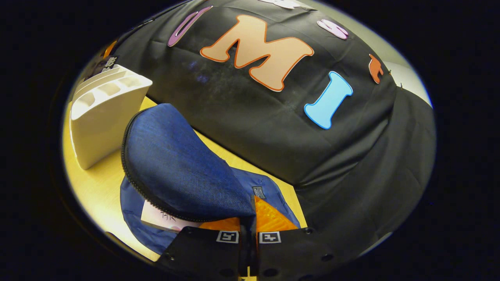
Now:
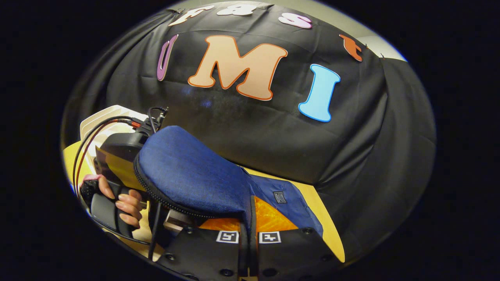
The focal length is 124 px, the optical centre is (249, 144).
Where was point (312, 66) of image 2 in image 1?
[331, 73]
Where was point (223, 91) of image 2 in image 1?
[234, 69]
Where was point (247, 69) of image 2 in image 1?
[268, 55]
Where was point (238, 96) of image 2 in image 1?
[248, 79]
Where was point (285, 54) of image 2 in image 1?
[311, 53]
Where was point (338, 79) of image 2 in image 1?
[350, 92]
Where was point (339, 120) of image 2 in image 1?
[337, 130]
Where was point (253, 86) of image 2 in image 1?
[267, 73]
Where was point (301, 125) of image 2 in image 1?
[301, 125]
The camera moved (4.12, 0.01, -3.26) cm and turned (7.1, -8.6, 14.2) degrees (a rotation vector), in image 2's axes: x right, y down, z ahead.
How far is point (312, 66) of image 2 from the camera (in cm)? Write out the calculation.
Same point in image 1: (331, 73)
Lens distortion: too large to triangulate
Depth by eye ≈ 39.2 cm
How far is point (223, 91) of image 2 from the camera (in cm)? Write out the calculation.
Same point in image 1: (234, 69)
Lens distortion: too large to triangulate
Depth by eye ≈ 45.6 cm
